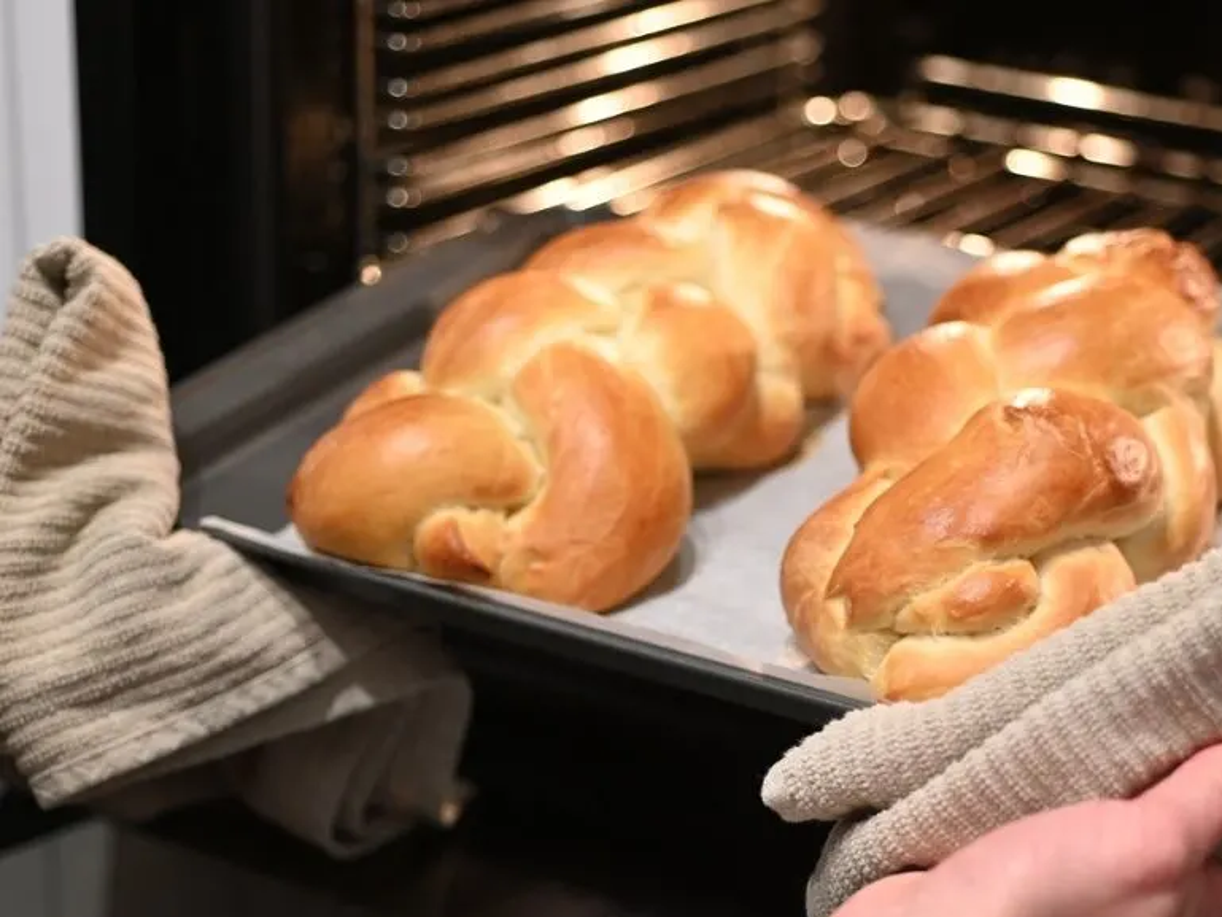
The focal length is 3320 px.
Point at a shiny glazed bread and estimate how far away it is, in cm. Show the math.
Pixel: (598, 396)
Edge pixels: (317, 549), (855, 248)
Size in the image = √((855 − 317)² + (549 − 248)²) = 616 px
Real size ≈ 22.0 cm
Distance from the camera = focal length × real size / size in the image = 3320 × 22.0 / 616 = 118.6 cm
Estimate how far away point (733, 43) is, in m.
1.530
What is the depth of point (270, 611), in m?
1.135
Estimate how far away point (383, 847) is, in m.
1.199
